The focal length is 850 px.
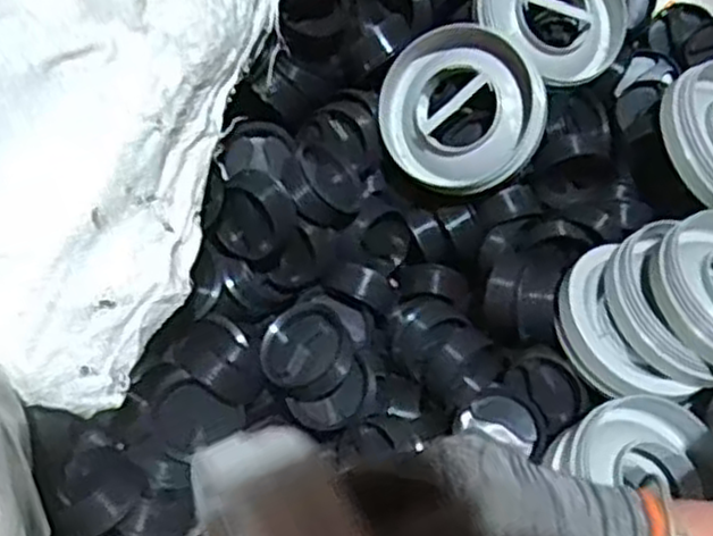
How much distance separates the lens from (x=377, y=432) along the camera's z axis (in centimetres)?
65.9

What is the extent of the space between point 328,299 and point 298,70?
0.193 m

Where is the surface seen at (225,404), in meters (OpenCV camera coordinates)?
(-0.100, 0.105, 0.649)

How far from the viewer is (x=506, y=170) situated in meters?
0.690

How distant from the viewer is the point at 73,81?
581 millimetres

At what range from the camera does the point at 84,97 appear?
22.67 inches

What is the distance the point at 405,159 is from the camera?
2.336ft

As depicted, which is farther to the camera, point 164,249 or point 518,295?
point 518,295

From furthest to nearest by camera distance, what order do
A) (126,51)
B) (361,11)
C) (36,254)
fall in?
(361,11) > (126,51) > (36,254)

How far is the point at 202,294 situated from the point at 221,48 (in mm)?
192

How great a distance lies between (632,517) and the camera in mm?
305

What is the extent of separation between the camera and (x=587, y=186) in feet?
2.424

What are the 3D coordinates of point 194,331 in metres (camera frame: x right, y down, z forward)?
(-0.128, 0.050, 0.679)

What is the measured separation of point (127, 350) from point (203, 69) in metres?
0.203

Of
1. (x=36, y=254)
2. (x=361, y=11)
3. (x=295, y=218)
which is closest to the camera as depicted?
(x=36, y=254)

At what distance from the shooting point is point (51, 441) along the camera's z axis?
0.626 metres

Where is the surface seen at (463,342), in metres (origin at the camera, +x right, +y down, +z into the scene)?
(0.088, 0.061, 0.690)

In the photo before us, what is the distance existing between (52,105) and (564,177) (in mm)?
426

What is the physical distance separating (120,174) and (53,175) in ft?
0.134

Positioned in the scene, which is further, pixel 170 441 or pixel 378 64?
pixel 378 64

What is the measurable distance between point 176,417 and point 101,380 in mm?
94

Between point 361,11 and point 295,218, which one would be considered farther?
point 361,11

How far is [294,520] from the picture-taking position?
0.262m
